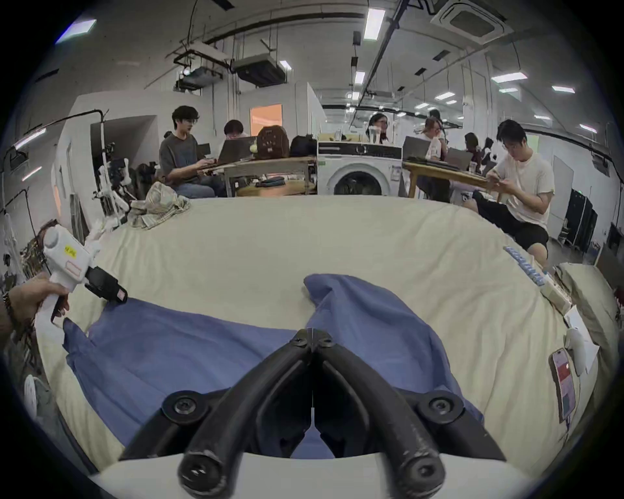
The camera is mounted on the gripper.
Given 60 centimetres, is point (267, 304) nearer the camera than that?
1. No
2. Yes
2.

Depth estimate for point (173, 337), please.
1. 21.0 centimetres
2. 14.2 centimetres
1.

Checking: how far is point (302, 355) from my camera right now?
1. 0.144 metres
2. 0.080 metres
2.

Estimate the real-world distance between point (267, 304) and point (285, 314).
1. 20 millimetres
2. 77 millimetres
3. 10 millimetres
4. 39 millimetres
4.

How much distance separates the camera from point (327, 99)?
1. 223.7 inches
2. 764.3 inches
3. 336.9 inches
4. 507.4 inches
1.

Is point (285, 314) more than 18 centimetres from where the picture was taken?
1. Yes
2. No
1.

